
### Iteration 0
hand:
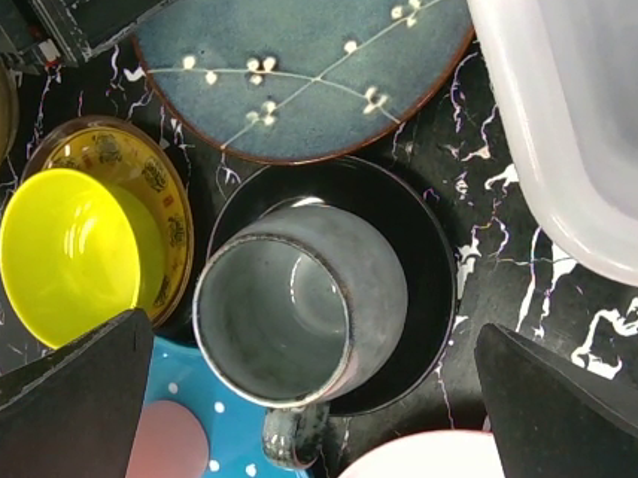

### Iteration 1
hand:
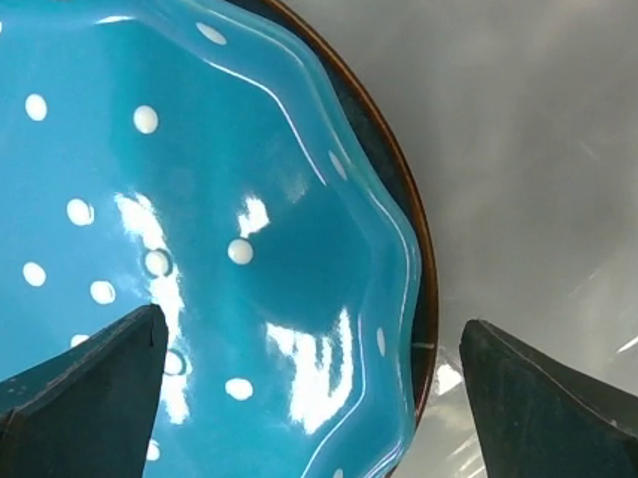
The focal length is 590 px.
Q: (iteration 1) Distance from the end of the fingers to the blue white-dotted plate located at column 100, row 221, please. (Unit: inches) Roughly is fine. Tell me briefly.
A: The gap is 3 inches.
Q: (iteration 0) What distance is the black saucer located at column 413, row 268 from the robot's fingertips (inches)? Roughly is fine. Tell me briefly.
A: About 6 inches straight-line.
